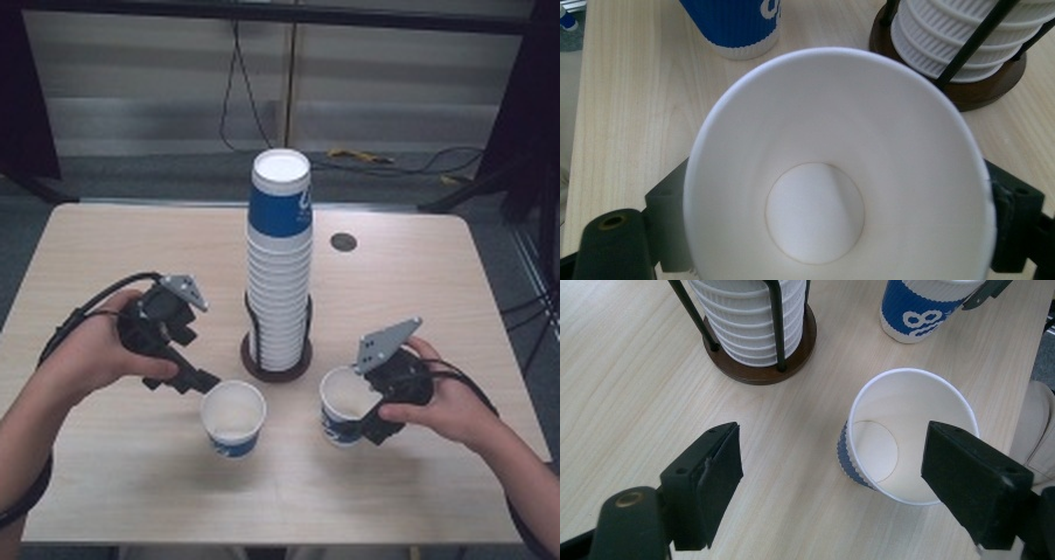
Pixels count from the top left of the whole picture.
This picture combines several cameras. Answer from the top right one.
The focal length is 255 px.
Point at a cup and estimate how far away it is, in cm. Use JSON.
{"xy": [840, 175], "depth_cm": 14.2}
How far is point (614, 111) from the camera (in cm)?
17.9
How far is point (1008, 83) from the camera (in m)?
0.165
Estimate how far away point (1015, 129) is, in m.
0.168
